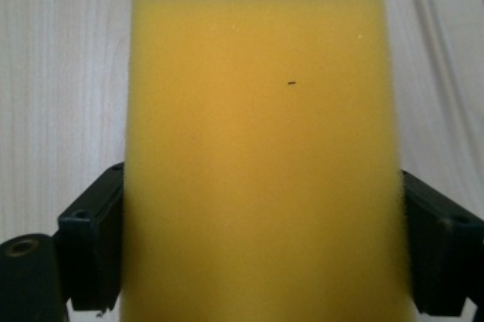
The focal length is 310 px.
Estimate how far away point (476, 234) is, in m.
0.061
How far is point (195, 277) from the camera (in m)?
0.070
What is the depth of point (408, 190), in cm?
7.5
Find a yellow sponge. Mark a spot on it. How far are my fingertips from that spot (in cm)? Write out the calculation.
Where the fingertips would meet: pixel (246, 172), depth ≈ 11.2 cm
Yellow sponge: pixel (266, 229), depth ≈ 7.1 cm
Forward = object depth - fingertip depth = 7.1 - 11.2 = -4.1 cm
Right of the fingertips ≈ 0.1 cm
Down from the fingertips ≈ 1.1 cm
Distance = √(forward² + right² + down²) = √((-4.1)² + 0.1² + 1.1²) = 4.2 cm
